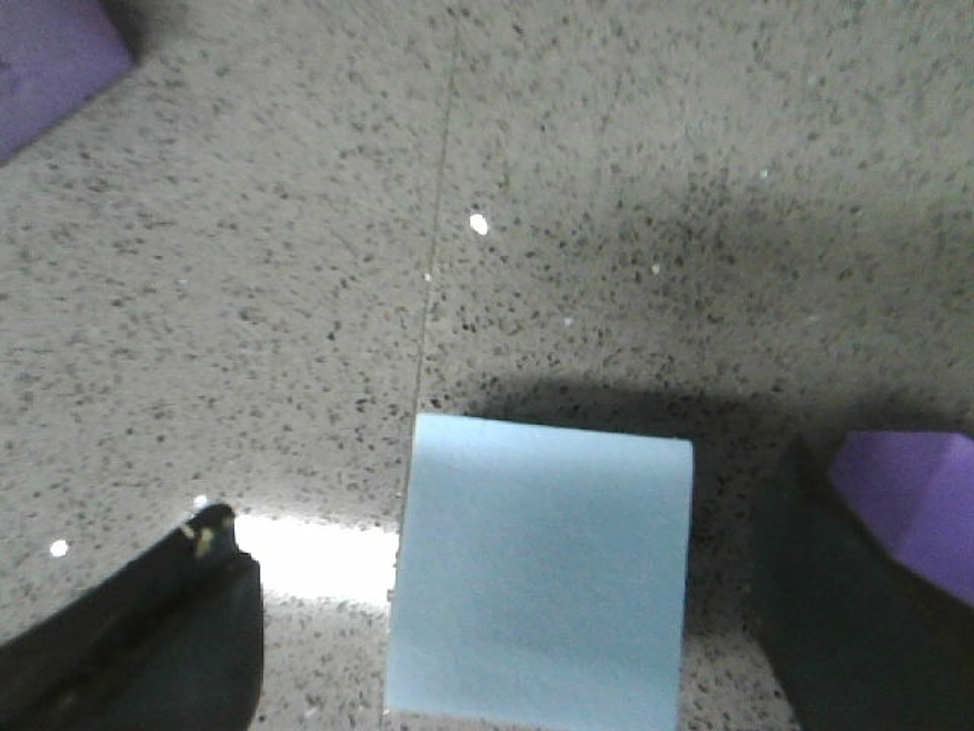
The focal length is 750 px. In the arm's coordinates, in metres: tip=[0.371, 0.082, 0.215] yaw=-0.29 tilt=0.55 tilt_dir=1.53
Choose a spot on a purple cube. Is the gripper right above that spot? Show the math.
Purple cube: at (904, 480)
Going straight down, the gripper lands at: (528, 534)
Gap right in the picture ≈ 0.077 m
Gap up in the picture ≈ 0.009 m
Picture right, in the arm's axes = (cos(yaw), sin(yaw)) = (cos(-0.29), sin(-0.29)) = (0.958, -0.286)
Picture up, in the arm's axes = (-sin(yaw), cos(yaw)) = (0.286, 0.958)
Move = gap right * picture right + gap up * picture up = 0.077 * (0.958, -0.286) + 0.009 * (0.286, 0.958) = (0.076, -0.013) m
Goal = tip + move = (0.371, 0.082) + (0.076, -0.013) = (0.447, 0.069) m
Length of the move = sqrt(0.076^2 + (-0.013)^2) = 0.077 m
Lined up (within 0.02 m)? 0.077 >= 0.02, so no
